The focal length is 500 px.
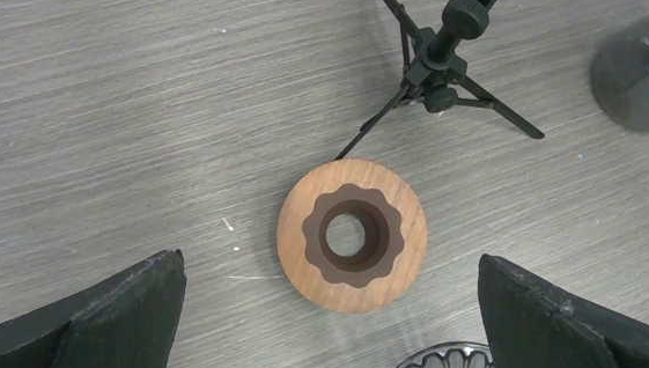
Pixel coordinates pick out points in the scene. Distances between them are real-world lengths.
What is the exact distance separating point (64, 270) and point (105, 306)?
260mm

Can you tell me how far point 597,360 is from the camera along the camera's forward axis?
0.08 meters

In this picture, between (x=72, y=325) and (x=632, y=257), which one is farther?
(x=632, y=257)

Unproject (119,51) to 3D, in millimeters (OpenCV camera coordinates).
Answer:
(-147, -95, 365)

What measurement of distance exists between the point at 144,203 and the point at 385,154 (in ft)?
0.57

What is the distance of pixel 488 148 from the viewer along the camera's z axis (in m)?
0.38

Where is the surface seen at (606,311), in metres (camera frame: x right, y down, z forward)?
(0.055, 0.025, 0.095)

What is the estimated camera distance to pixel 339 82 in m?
0.38

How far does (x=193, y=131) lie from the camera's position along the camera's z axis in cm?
35.7

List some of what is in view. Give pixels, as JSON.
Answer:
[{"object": "wooden ring", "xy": [352, 235]}]

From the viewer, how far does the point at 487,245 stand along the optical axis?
362 mm

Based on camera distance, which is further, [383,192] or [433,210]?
[433,210]

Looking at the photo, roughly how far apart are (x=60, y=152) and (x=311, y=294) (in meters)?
0.20

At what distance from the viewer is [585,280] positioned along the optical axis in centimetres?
36.5

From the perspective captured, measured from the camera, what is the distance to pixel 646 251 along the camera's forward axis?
376mm

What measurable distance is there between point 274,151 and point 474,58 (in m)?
0.18

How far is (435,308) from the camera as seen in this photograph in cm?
34.8

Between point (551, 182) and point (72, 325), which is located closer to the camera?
point (72, 325)
